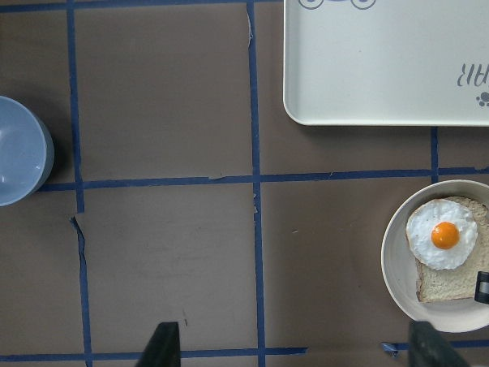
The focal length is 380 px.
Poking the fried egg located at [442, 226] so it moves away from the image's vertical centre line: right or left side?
Left.

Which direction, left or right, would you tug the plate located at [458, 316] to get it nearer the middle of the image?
Left.

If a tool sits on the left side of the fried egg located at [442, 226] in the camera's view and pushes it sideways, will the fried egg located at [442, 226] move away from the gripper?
Yes.

